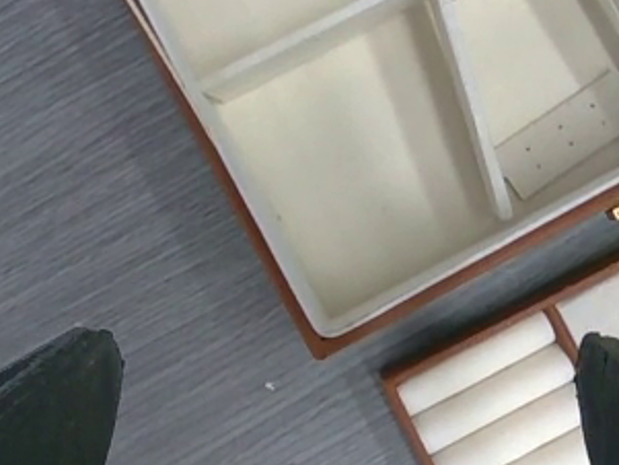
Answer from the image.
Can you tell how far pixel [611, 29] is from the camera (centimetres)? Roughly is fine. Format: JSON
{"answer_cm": 28}
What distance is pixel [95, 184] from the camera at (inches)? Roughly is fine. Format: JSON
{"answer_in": 11}
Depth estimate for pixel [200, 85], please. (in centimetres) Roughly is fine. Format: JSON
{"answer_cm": 25}
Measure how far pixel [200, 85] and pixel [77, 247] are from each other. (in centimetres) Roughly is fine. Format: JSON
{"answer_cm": 8}
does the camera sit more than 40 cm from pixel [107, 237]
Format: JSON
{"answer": false}
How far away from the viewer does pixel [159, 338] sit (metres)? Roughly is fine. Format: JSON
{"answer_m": 0.29}
